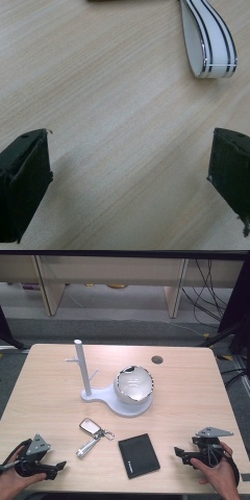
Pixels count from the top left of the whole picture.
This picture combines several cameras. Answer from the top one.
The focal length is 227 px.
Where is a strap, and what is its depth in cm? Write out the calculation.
Position in the image: (209, 42)
Edges: (184, 41), (230, 34)
Size in pixels = √((230 - 184)² + (41 - 34)²) = 47 px
Real size ≈ 2.7 cm
Depth = focal length × real size / size in pixels = 227 × 2.7 / 47 = 13.0 cm
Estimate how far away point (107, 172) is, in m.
0.112
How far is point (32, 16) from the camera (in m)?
0.151
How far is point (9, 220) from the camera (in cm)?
6.3
